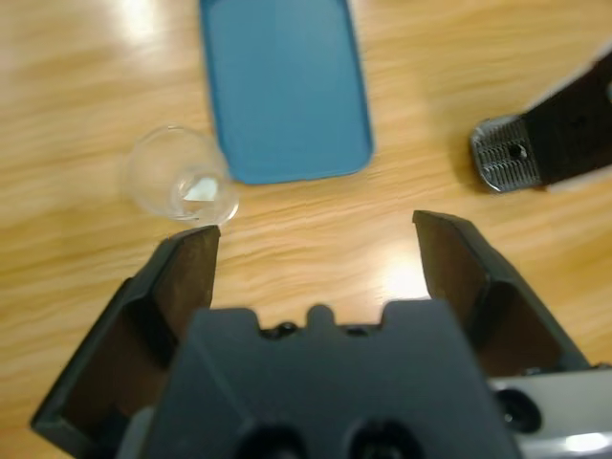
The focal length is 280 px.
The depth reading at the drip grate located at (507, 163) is 32.0 cm.
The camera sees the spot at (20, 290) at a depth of 27.3 cm.
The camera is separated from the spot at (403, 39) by 33.9 cm.
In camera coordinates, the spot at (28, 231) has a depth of 27.8 cm.
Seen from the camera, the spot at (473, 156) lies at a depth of 31.9 cm.
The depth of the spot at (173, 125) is 30.2 cm.
